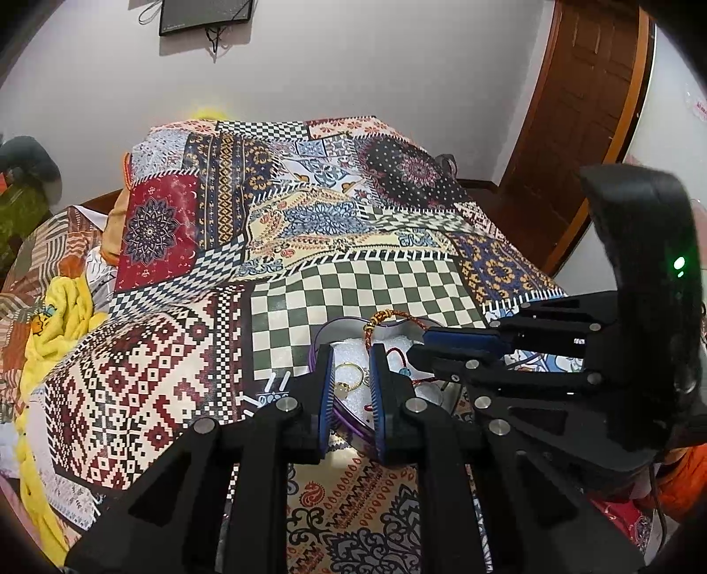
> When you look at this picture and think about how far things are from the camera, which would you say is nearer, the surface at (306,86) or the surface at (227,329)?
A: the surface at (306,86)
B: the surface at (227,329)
B
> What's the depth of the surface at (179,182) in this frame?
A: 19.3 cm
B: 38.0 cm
B
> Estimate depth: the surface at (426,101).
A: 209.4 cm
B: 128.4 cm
B
